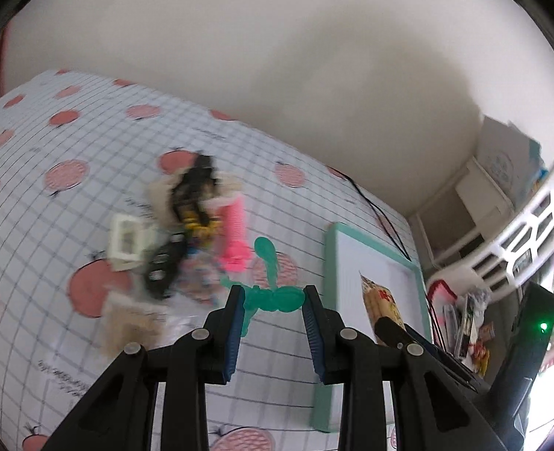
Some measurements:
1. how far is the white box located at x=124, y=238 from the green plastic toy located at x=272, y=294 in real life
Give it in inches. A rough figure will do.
6 inches
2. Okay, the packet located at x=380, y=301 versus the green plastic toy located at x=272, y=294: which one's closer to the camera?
the green plastic toy
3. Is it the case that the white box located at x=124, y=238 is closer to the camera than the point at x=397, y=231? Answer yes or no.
yes
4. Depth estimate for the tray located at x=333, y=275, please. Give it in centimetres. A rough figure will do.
28 centimetres
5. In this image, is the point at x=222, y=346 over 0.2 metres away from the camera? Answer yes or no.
no
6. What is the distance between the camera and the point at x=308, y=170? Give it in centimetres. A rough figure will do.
46 centimetres
